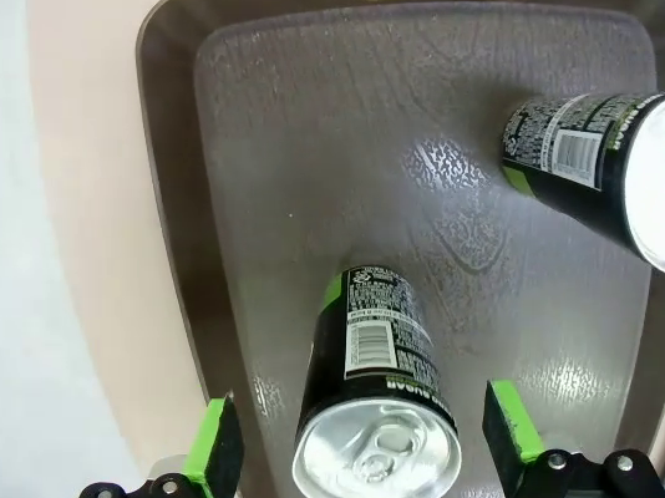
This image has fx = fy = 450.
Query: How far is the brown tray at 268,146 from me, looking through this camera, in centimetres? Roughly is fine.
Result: It's 22 cm away.
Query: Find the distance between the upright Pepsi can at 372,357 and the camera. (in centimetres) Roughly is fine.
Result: That's 14 cm.
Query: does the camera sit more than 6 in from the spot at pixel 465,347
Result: Yes.
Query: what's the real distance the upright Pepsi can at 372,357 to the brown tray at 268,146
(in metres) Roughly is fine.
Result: 0.12 m or so.
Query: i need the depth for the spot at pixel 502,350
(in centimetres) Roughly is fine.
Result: Roughly 24 cm from the viewpoint.
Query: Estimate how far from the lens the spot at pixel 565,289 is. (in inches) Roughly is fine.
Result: Approximately 9 in.
